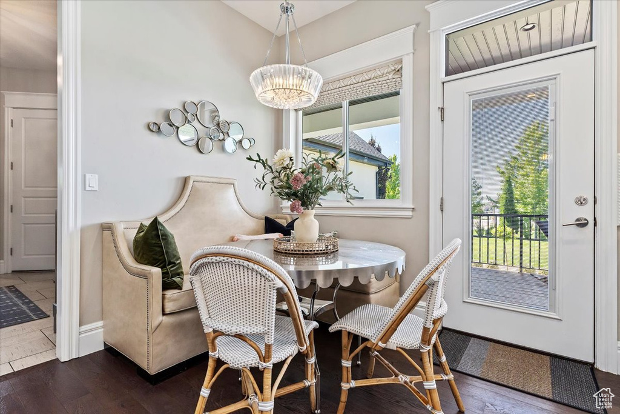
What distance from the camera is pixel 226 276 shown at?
1188 mm

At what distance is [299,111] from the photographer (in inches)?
142

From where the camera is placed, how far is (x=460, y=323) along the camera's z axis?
251 centimetres

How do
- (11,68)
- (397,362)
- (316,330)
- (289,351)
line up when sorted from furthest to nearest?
(11,68) → (316,330) → (397,362) → (289,351)

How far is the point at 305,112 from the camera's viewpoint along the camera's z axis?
3623mm

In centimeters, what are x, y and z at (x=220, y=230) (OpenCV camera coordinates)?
(-80, 21, 284)

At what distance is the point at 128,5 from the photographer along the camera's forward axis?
2.39 metres

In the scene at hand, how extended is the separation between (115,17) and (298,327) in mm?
2551

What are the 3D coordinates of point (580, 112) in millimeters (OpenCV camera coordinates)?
(1766, -617, 2061)

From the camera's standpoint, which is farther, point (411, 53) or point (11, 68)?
point (11, 68)

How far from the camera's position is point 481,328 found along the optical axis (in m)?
2.42

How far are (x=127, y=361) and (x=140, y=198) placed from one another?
115 cm

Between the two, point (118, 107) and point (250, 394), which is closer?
point (250, 394)

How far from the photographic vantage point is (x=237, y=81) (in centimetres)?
325

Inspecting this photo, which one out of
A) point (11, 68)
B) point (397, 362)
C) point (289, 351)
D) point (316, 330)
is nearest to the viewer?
point (289, 351)

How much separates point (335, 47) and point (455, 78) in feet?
4.23

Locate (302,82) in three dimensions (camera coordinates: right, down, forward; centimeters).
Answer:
(-5, -83, 211)

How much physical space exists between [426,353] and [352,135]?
233cm

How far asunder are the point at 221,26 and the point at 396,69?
5.73 ft

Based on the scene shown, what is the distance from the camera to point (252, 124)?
3410mm

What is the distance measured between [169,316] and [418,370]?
4.60 feet

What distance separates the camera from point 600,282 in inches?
78.2

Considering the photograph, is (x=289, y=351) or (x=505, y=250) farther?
(x=505, y=250)
